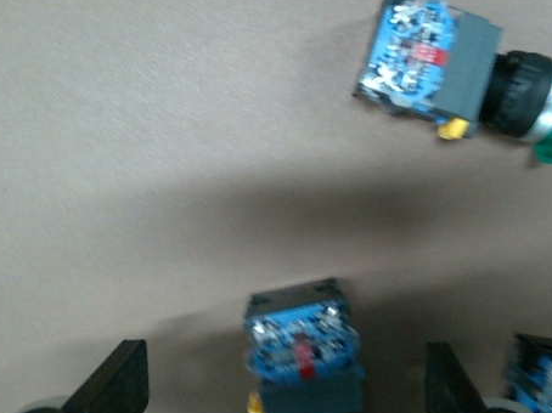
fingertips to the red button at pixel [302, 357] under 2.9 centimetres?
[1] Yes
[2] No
1
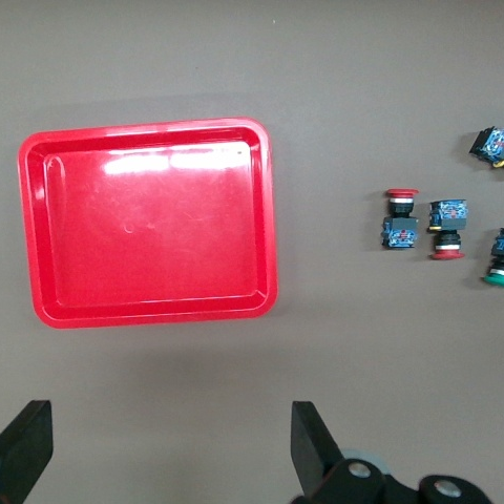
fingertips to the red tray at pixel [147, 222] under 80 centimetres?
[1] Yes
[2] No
1
